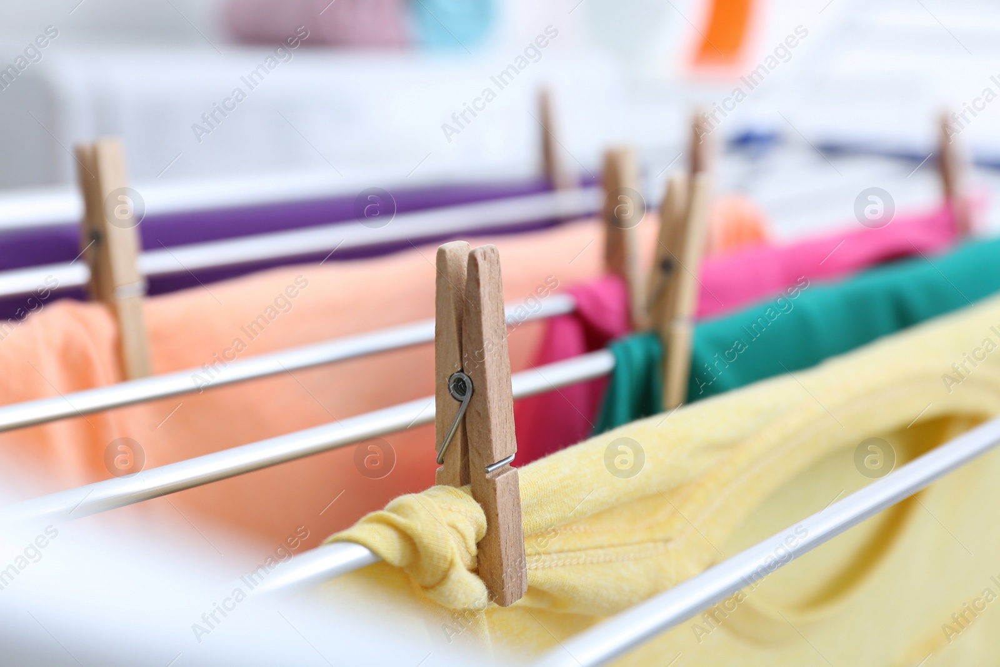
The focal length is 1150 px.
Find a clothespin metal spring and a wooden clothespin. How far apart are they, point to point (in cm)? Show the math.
Clothespin metal spring: at (459, 395), depth ≈ 22.9 cm
Wooden clothespin: at (479, 409), depth ≈ 22.7 cm
Gap in the image plane ≈ 0.5 cm
Depth gap = 22.9 - 22.7 = 0.2 cm
Distance = √(gap in the image plane² + depth gap²) = √(0.5² + 0.2²) = 0.5 cm
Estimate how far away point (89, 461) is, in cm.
30.8
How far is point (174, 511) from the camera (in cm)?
31.8
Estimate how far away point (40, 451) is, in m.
0.299
